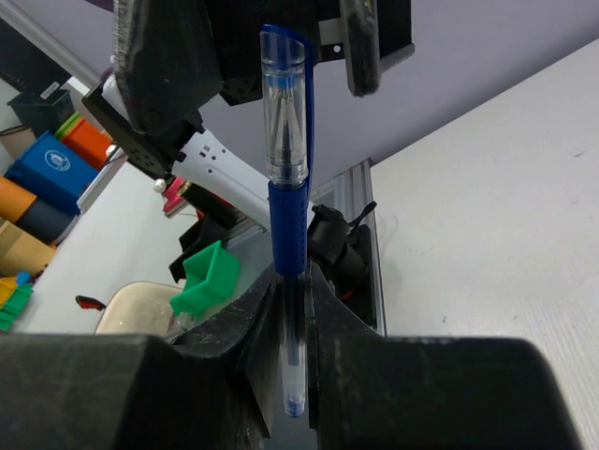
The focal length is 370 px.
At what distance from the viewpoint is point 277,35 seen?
0.07m

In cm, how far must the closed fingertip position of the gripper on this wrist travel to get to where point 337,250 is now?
39.0

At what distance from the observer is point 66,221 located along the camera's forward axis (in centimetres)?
247.1

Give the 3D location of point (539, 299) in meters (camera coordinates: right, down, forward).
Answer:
(0.262, 0.086, 0.411)

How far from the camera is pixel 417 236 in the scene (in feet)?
1.92

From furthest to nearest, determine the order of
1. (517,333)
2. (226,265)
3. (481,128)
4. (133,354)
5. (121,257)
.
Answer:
(121,257), (226,265), (481,128), (517,333), (133,354)

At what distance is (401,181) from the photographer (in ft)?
2.28

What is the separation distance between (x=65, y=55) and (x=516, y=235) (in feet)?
2.58

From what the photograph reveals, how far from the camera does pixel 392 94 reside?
0.70m

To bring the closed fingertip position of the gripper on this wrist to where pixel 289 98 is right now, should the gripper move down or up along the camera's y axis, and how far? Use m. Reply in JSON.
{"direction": "up", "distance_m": 0.046}

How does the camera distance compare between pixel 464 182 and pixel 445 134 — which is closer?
pixel 464 182

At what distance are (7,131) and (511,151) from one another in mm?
3050

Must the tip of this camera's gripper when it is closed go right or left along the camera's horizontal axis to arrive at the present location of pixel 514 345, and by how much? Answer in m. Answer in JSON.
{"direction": "right", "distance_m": 0.025}

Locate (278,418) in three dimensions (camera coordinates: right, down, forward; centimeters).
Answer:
(-0.8, 5.2, 9.8)

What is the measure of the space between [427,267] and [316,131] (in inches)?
14.92

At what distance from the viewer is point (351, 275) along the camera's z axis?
581 millimetres

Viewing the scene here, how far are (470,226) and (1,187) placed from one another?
8.931 ft

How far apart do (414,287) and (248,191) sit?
0.27m

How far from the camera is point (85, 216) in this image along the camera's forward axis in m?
2.48

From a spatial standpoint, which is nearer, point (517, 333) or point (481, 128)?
point (517, 333)

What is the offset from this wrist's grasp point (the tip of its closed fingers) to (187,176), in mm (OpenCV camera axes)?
(-152, -80, 335)

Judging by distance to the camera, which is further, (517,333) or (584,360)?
(517,333)

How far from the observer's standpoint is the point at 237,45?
143mm

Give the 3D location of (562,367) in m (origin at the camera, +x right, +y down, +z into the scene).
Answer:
(0.254, 0.142, 0.360)

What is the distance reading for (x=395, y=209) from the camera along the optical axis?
2.167 ft

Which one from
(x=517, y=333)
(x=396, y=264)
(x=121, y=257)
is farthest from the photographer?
(x=121, y=257)

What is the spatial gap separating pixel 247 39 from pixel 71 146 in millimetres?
3044
